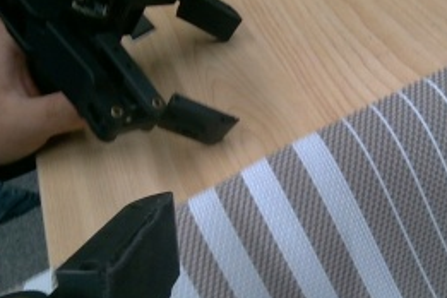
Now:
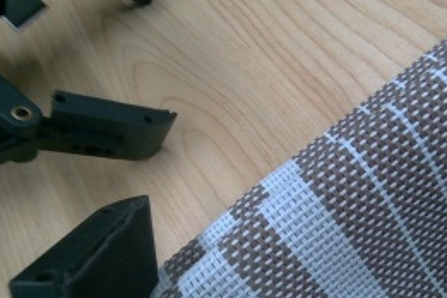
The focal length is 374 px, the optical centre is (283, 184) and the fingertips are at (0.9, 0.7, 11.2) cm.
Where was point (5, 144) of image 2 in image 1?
[146, 117]
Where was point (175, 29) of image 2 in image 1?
[245, 62]
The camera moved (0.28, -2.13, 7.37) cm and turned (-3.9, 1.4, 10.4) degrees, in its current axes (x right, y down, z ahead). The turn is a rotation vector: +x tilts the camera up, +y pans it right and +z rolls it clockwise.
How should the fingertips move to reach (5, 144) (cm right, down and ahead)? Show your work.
Same point in image 1: (146, 117)
Lens distortion: small
With the camera's turn undone = (146, 117) rotated by (3.9, -1.4, -10.4) degrees = (121, 117)
Shift in x = 121 - 5 = 116 px
Pixels from centre = 121 - 283 = -162 px
Depth = (focal length * move right - pixels from centre * move ahead) / shift = (374 * 0.28 - (-162) * 7.37) / 116 = (104.72 - (-1193.94)) / 116 = 1298.66 / 116 = 11.2 cm
Right of the camera = (x - centre x) * depth / focal length = (5 - 283) * 11.2 / 374 = -8.3 cm
Down from the camera = (y - centre y) * depth / focal length = (144 - 184) * 11.2 / 374 = -1.2 cm
Offset = (right, down, depth) - fingertips = (-8.3, -1.2, 11.2) - (0.9, 0.7, 11.2) = (-9.2, -1.9, 0.0) cm
Is that point where the fingertips would close? no
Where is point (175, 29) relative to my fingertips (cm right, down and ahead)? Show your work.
Same point in image 1: (245, 62)
Lens distortion: small
With the camera's turn undone = (245, 62) rotated by (3.9, -1.4, -10.4) degrees = (210, 43)
Shift in x = 210 - 175 = 35 px
Pixels from centre = 210 - 283 = -73 px
Depth = (focal length * move right - pixels from centre * move ahead) / shift = (374 * 0.28 - (-73) * 7.37) / 35 = (104.72 - (-538.01)) / 35 = 642.73 / 35 = 18.4 cm
Right of the camera = (x - centre x) * depth / focal length = (175 - 283) * 18.4 / 374 = -5.3 cm
Down from the camera = (y - centre y) * depth / focal length = (29 - 184) * 18.4 / 374 = -7.6 cm
Offset = (right, down, depth) - fingertips = (-5.3, -7.6, 18.4) - (0.9, 0.7, 11.2) = (-6.2, -8.3, 7.2) cm
Is that point where the fingertips would close? no
